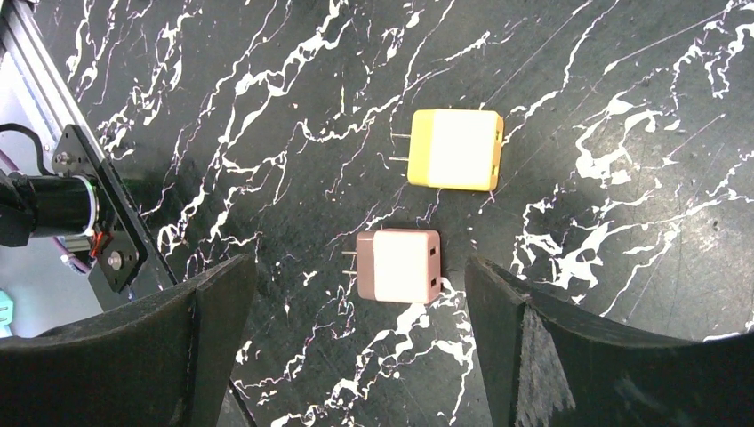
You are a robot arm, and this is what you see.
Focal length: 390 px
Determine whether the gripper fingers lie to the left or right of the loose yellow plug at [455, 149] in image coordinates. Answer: Left.
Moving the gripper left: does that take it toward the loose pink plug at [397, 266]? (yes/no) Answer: No.
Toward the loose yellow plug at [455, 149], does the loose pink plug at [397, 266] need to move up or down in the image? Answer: Up.
